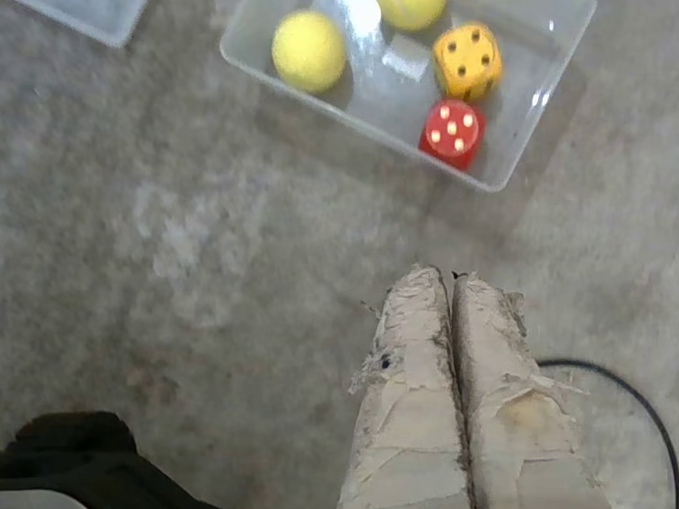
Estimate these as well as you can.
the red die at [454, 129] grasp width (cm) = 5
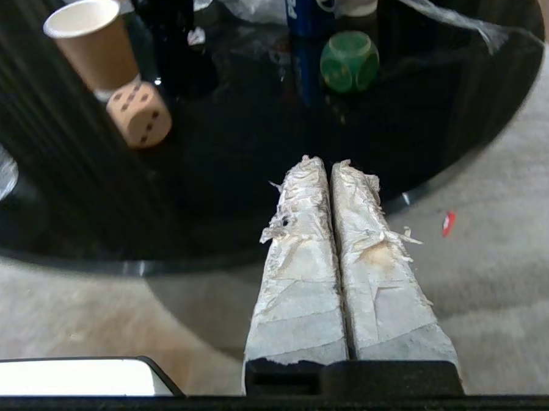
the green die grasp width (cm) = 7
